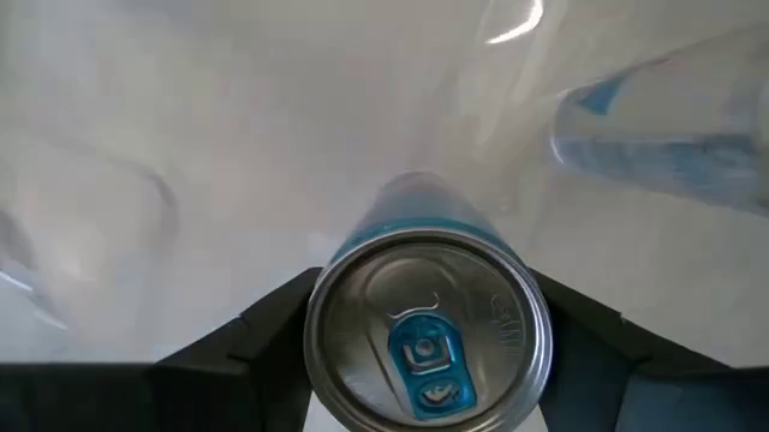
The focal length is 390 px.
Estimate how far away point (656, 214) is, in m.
0.209
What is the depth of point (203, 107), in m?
0.221
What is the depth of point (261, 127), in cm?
22.0
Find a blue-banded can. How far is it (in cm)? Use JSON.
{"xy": [428, 335], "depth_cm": 7.5}
